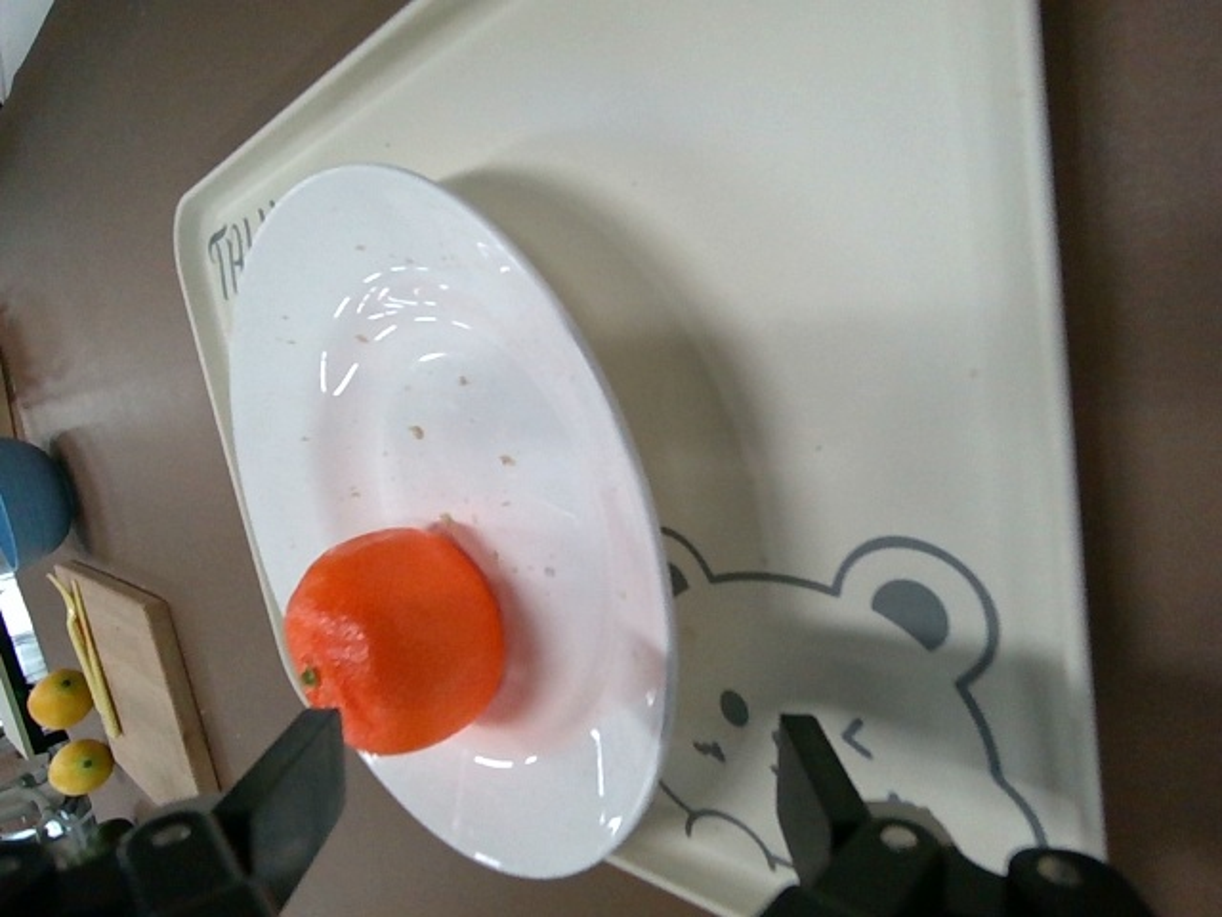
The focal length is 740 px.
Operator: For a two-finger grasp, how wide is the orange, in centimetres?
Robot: That'd be about 6.5 cm.
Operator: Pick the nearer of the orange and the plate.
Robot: The orange is the nearer one.
